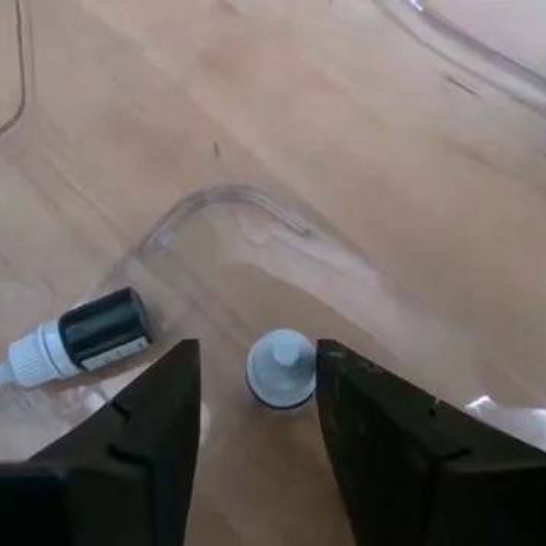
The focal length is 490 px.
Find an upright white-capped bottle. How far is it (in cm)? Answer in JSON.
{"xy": [282, 369], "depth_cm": 11.4}
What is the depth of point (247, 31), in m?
0.20
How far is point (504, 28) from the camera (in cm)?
19.4
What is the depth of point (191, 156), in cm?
18.5
